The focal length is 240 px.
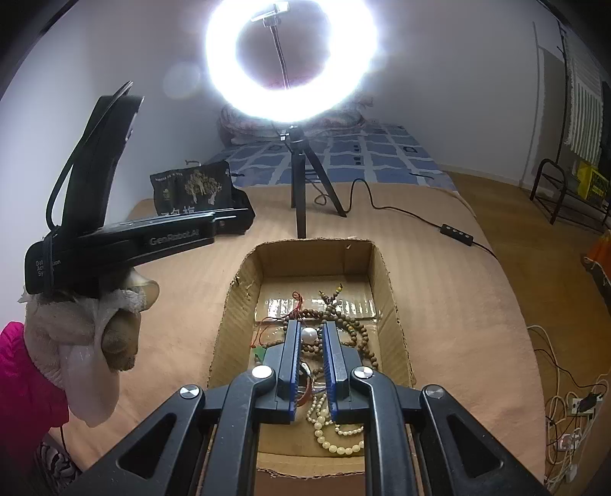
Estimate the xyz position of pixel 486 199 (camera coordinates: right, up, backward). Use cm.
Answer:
(114.9, 42.0, -114.1)

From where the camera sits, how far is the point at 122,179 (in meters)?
0.556

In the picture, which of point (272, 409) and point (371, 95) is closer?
point (272, 409)

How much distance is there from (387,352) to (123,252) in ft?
0.802

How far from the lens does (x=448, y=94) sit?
1.046 metres

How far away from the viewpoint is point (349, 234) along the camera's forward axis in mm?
424

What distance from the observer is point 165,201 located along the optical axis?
456 mm

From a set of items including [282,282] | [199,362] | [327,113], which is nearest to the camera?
[199,362]

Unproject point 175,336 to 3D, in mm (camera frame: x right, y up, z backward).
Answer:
(-192, -104, -291)

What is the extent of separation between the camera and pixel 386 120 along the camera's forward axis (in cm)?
129.5

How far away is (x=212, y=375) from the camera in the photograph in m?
0.190

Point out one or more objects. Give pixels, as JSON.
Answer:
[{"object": "ring light", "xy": [292, 61]}]

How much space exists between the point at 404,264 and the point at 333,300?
0.462 ft

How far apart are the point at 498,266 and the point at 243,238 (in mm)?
494

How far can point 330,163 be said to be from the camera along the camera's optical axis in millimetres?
747

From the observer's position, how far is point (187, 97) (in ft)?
2.460

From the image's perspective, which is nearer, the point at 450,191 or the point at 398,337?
the point at 398,337

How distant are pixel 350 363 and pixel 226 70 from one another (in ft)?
1.414
